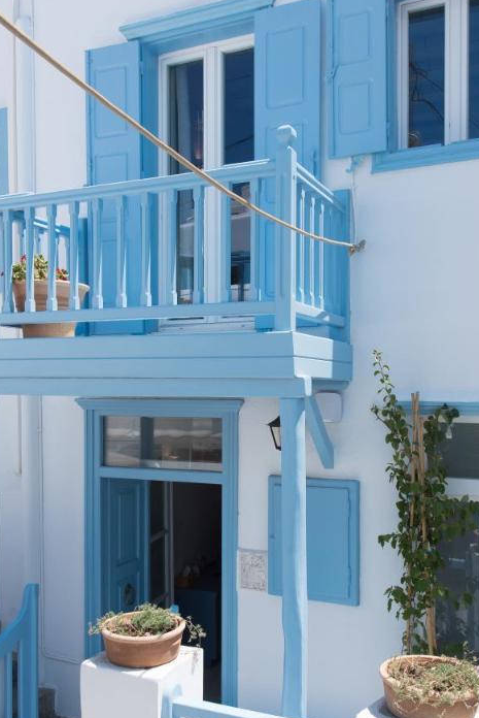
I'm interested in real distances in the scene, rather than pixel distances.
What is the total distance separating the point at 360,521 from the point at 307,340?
1483mm

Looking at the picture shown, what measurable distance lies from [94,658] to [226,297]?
77.0 inches

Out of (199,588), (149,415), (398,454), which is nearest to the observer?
(398,454)

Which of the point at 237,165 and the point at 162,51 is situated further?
the point at 162,51

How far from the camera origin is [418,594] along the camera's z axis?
4778 mm

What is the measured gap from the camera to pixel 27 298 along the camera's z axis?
4893 mm

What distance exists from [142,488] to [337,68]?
3.57 m

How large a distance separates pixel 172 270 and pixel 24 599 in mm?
2314

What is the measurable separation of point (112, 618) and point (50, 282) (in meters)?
2.13

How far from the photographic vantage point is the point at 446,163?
197 inches

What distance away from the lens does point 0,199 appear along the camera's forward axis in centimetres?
504

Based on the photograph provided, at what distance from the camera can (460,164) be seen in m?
4.96

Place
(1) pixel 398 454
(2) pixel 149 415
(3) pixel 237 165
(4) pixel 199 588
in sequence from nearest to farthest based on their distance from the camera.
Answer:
(3) pixel 237 165 < (1) pixel 398 454 < (2) pixel 149 415 < (4) pixel 199 588

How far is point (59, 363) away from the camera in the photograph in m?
4.85

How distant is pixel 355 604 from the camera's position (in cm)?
506

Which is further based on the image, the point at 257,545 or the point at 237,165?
the point at 257,545

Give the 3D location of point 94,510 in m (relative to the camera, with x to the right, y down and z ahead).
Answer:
(-1.13, 1.18, 6.10)

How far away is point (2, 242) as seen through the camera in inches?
202

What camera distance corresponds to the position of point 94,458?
6102mm

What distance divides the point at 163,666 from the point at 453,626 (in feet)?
7.21

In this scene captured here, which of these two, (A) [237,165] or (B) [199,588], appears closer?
(A) [237,165]

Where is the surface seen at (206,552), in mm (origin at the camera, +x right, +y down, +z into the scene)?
(-387, 2275, 9158)

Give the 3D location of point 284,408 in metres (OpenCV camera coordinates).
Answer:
(0.24, 0.27, 4.22)
